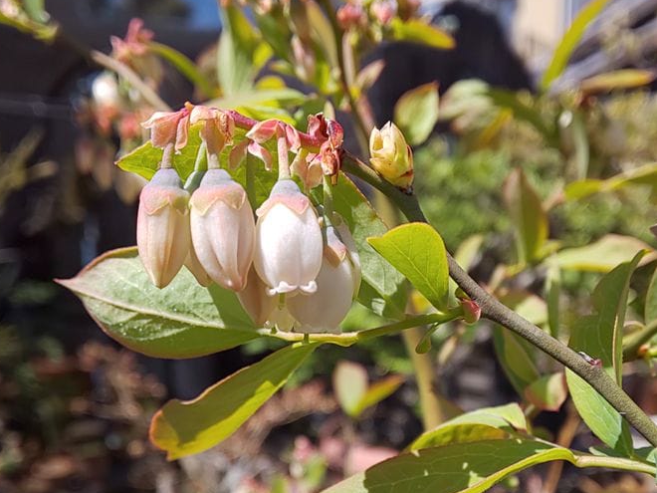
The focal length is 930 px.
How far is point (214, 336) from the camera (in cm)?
15.4
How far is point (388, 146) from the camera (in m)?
0.129
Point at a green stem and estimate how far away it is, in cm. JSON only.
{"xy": [542, 335], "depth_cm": 13.5}
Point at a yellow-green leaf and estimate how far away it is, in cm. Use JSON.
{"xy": [224, 404], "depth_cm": 15.7}
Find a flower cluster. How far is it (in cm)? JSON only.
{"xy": [244, 238], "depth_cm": 13.5}
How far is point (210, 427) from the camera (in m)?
0.159
